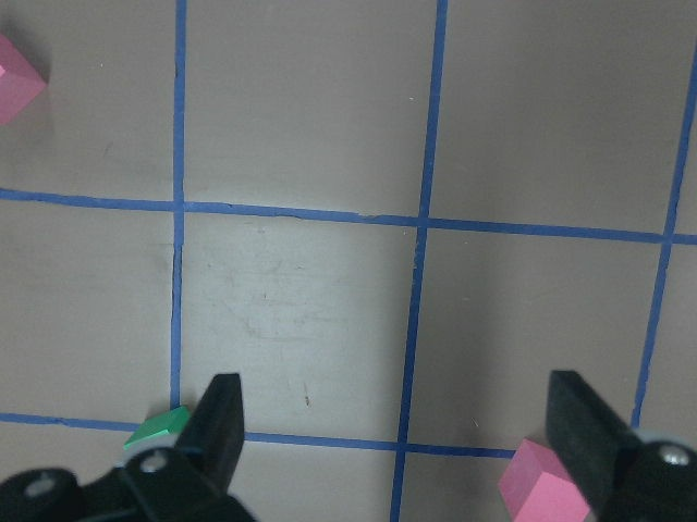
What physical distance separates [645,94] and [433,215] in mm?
225

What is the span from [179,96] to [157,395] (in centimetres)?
30.2

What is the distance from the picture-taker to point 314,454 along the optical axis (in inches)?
21.18

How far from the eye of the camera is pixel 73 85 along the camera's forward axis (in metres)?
0.48

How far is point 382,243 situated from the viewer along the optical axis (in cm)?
50.0

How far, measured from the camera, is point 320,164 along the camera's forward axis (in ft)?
1.60

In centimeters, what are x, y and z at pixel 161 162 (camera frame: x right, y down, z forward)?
(-18.8, -9.3, 49.0)

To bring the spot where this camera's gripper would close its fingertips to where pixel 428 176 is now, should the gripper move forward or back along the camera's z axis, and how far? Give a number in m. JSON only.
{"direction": "forward", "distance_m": 0.329}

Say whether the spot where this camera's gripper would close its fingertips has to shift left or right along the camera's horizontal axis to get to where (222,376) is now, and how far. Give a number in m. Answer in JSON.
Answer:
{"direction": "left", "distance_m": 0.049}

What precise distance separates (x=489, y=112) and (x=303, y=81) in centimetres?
17.7

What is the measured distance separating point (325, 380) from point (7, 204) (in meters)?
0.36

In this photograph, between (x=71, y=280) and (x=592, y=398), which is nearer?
(x=592, y=398)

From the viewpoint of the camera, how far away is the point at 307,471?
54.1 centimetres

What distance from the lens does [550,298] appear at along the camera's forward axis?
1.663ft

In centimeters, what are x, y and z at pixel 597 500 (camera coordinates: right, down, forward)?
(5.1, 5.1, 10.8)

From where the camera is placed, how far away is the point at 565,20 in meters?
0.46

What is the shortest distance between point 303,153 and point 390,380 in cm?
24.4

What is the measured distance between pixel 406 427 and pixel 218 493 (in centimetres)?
47.4

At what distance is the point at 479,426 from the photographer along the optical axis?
0.53 metres

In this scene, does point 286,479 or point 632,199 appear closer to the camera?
point 632,199

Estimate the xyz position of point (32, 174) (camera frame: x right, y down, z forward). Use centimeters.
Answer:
(-31.6, -8.2, 49.3)

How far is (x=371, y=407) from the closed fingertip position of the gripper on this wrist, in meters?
0.39

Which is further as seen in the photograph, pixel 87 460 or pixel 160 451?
pixel 87 460

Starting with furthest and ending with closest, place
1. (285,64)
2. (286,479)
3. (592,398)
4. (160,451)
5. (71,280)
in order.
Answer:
(286,479)
(71,280)
(285,64)
(592,398)
(160,451)

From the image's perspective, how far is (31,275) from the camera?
510 millimetres

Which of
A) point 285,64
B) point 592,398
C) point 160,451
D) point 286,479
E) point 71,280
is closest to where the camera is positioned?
point 160,451

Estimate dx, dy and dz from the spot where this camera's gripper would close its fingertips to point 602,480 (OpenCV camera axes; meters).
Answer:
(0.041, 0.009, -0.050)
